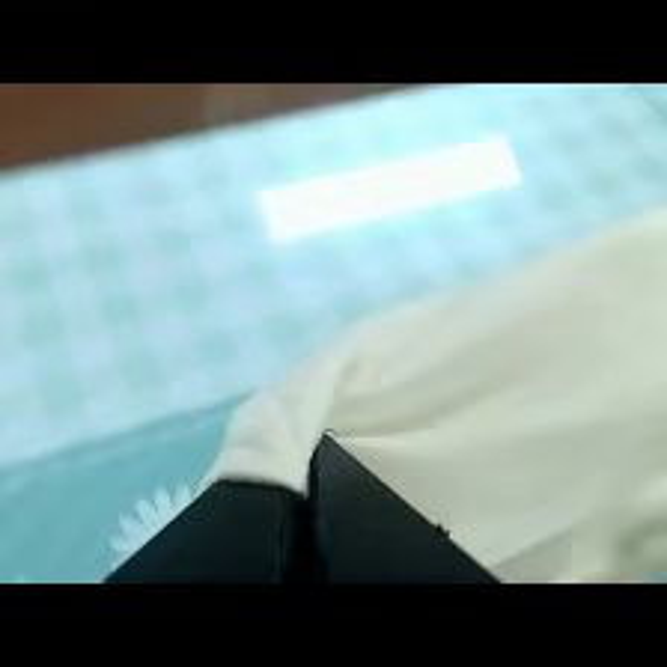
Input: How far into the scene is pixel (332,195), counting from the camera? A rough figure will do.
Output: 33 inches.
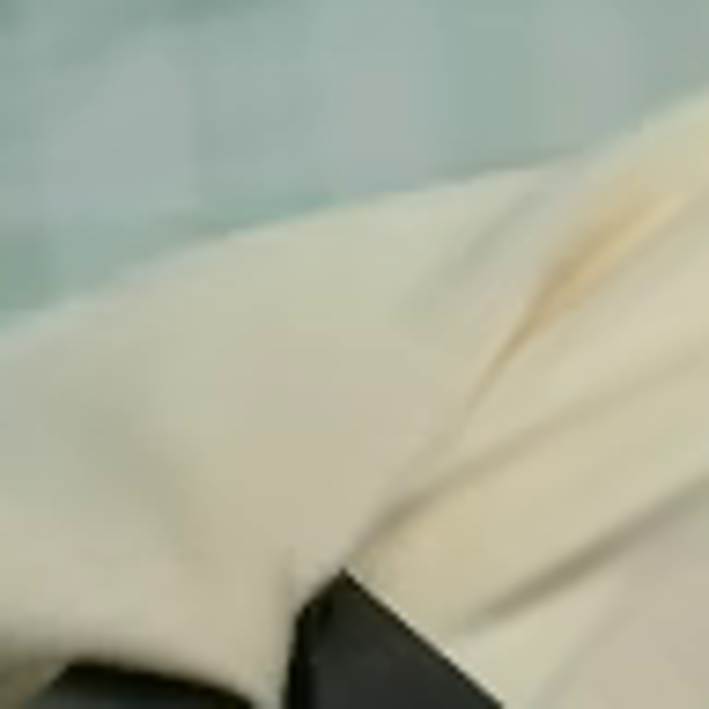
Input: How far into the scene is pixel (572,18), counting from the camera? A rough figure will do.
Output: 18 inches.
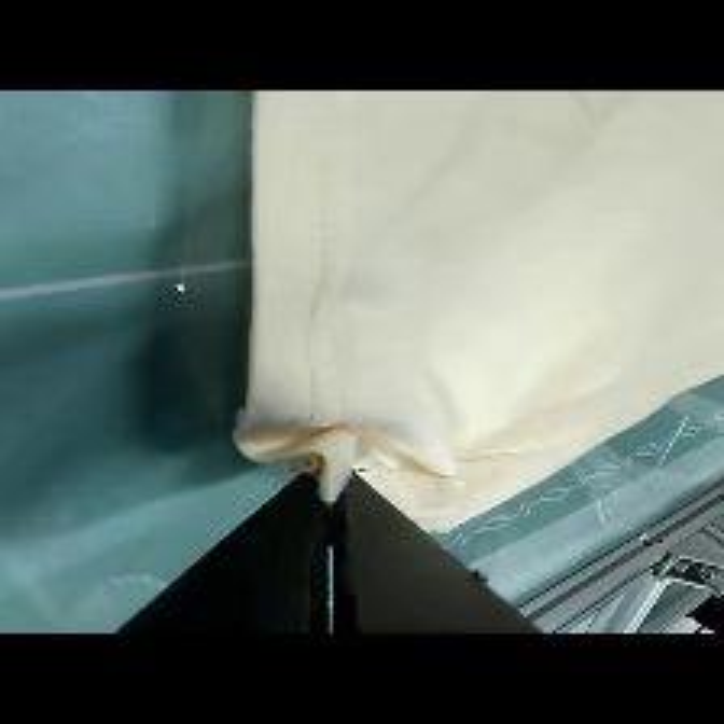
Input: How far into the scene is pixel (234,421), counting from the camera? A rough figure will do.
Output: 5 inches.
